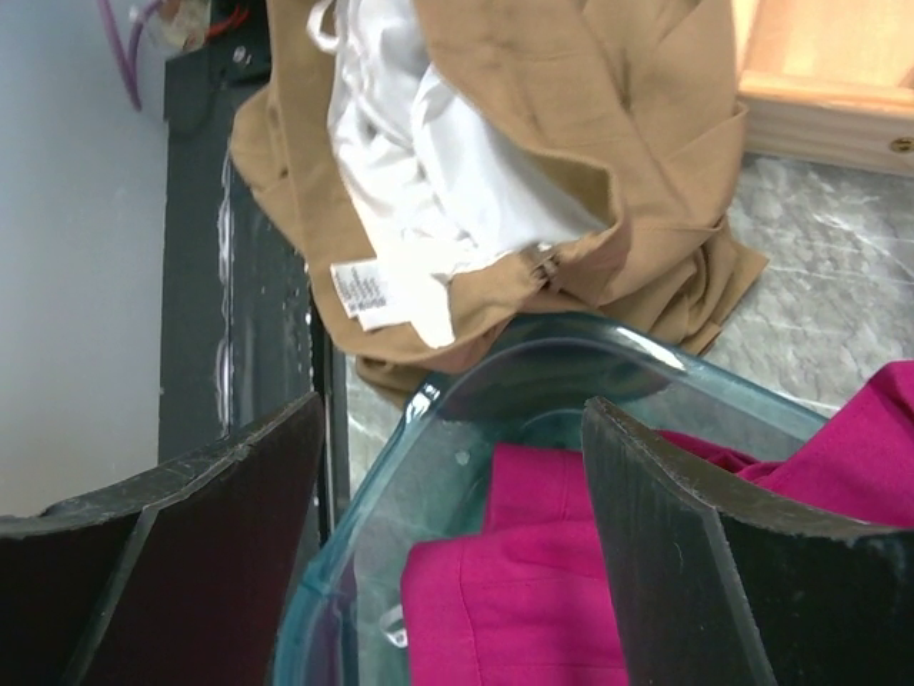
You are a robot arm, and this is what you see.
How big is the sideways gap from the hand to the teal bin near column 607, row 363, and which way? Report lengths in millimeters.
70 mm right.
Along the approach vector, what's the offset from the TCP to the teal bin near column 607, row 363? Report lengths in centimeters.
Approx. 8.0 cm.
